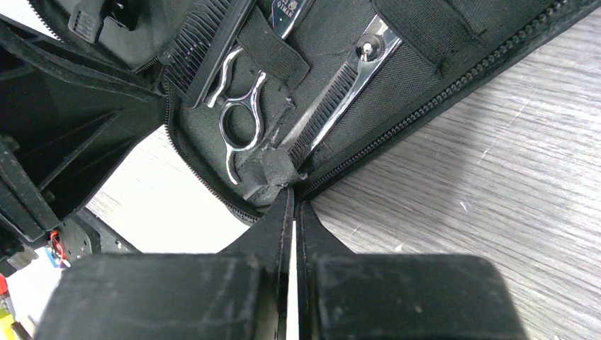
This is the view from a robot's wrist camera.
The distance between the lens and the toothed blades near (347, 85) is 117 mm.
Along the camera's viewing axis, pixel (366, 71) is 112 mm out.
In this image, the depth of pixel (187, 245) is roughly 222 mm.
